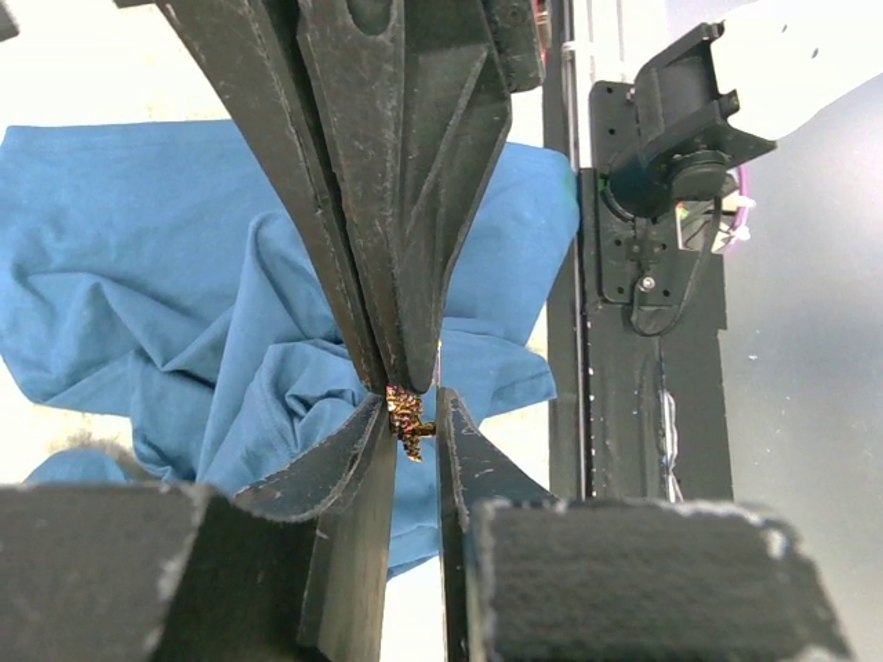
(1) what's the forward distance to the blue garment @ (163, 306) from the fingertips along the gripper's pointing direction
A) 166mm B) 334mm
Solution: A
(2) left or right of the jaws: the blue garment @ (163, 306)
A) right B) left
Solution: B
